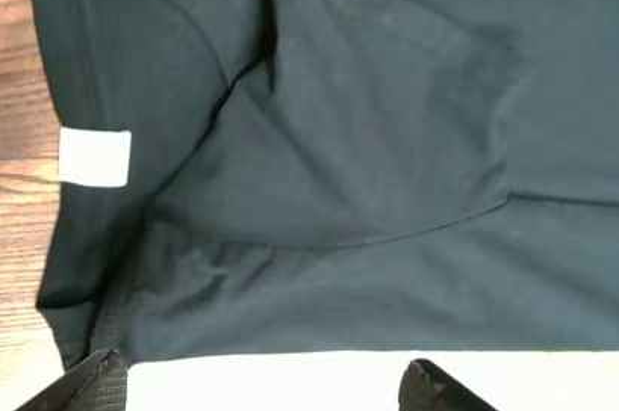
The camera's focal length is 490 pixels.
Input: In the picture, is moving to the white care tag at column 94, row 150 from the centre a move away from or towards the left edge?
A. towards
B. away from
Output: A
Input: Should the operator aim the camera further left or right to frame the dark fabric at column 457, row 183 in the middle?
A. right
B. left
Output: A
